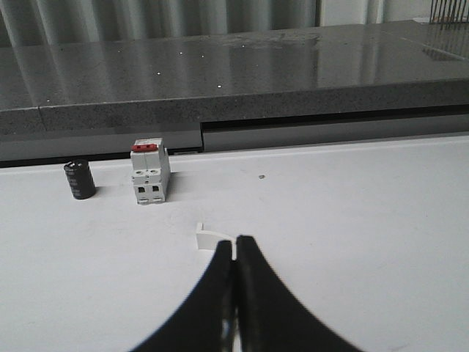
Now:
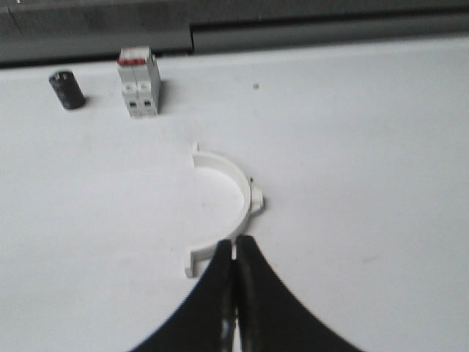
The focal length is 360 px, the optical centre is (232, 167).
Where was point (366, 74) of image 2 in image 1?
[369, 165]
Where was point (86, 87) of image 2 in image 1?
[98, 179]
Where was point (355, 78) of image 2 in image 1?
[360, 168]
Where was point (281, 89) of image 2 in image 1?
[286, 178]
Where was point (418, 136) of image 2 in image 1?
[431, 219]
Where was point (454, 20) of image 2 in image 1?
[449, 120]
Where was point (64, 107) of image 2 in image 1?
[75, 196]
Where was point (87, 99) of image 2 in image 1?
[98, 189]
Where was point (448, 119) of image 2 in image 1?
[459, 203]
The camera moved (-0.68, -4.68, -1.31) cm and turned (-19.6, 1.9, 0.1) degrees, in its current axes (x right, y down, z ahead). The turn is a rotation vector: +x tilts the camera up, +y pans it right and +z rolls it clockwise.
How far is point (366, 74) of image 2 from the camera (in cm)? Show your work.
Same point in image 1: (369, 165)
Lens distortion: small
With the camera's turn undone = (369, 165) rotated by (19.6, -1.9, -0.1) degrees = (363, 37)
Parallax in y = 37 − 74 = -37 px
Pixels from centre = 37 − 167 = -130 px
Depth = (focal length × move down − pixels from centre × move ahead) / parallax = (360 × (-4.68) − (-130) × (-1.31)) / (-37) = (-1684.8 − 170.3) / (-37) = -1855.1 / (-37) = 50.1 cm
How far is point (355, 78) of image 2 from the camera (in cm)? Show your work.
Same point in image 1: (360, 168)
Lens distortion: small
With the camera's turn undone = (360, 168) rotated by (19.6, -1.9, -0.1) degrees = (354, 40)
Parallax in y = 40 − 78 = -38 px
Pixels from centre = 40 − 167 = -127 px
Depth = (focal length × move down − pixels from centre × move ahead) / parallax = (360 × (-4.68) − (-127) × (-1.31)) / (-38) = (-1684.8 − 166.37) / (-38) = -1851.17 / (-38) = 48.7 cm
